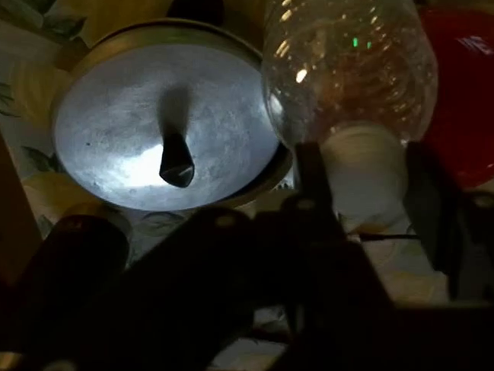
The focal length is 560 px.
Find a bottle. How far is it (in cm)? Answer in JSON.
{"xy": [348, 59], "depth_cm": 18.4}
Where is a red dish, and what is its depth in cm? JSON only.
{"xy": [491, 119], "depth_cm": 38.0}
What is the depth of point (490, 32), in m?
0.33
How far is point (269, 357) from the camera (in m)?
0.64
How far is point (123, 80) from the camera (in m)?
0.33
